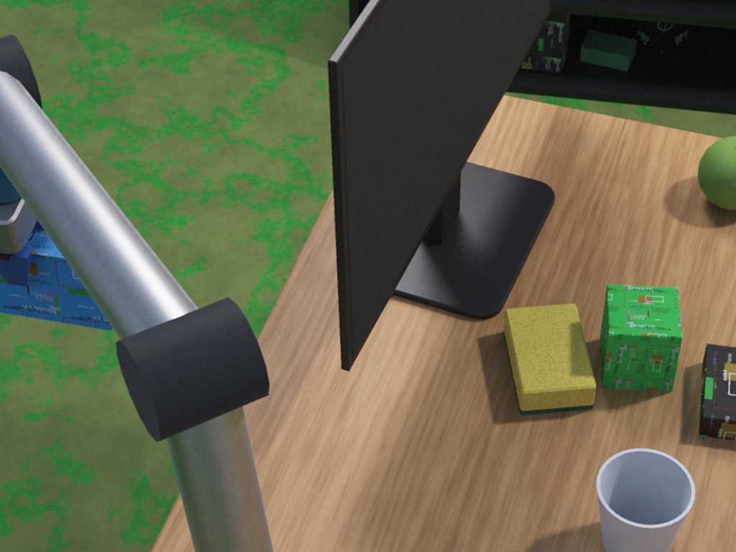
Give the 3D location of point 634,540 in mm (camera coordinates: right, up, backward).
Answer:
(236, -234, -1433)

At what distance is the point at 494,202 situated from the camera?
5.912 feet

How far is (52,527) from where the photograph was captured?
2300 millimetres

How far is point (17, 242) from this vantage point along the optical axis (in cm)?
154.5

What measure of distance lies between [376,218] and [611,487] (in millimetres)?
327

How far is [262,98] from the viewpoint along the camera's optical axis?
115.94 inches

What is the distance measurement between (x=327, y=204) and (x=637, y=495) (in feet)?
1.70

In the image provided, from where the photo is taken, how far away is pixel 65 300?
1630mm

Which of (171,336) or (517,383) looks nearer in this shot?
(171,336)

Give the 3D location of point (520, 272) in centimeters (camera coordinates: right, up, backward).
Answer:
(16.3, 0.3, -173.6)

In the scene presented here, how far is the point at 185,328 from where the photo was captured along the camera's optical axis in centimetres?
108.2

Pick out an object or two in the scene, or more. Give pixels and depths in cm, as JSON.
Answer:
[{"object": "sponge", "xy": [548, 359], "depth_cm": 160.7}, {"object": "monitor", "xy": [416, 154], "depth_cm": 153.1}]

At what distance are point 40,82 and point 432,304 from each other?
1501 millimetres

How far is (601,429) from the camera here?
159.1 centimetres

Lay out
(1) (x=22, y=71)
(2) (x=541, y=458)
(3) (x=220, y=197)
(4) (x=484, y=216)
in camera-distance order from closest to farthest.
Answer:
(1) (x=22, y=71), (2) (x=541, y=458), (4) (x=484, y=216), (3) (x=220, y=197)

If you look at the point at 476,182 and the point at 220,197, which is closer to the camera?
the point at 476,182

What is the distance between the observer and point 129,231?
120.7 cm

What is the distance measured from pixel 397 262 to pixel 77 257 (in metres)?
0.45
